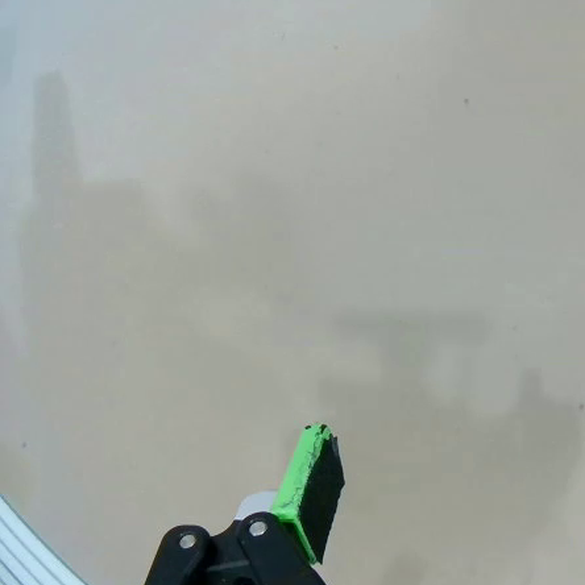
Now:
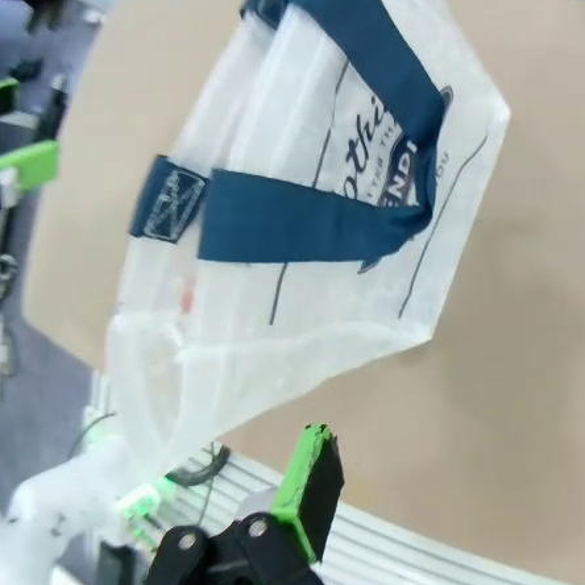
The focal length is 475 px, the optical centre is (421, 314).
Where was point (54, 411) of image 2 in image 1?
out of view
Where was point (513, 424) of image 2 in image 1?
[261, 439]
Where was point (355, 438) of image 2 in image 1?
[35, 390]
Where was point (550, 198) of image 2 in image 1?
[419, 86]
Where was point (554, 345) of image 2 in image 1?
[363, 314]
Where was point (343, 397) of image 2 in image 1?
[35, 320]
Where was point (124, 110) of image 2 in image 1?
out of view
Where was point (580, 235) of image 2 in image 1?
[453, 146]
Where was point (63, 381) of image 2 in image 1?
out of view
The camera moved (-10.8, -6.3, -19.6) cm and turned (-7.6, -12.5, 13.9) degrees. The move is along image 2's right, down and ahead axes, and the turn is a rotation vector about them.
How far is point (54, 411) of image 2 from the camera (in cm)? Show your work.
Same point in image 1: out of view, so can't triangulate
Depth by eye ≈ 161.0 cm
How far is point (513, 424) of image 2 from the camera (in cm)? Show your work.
Same point in image 1: (261, 439)
Lens distortion: too large to triangulate
Depth by eye ≈ 45.6 cm
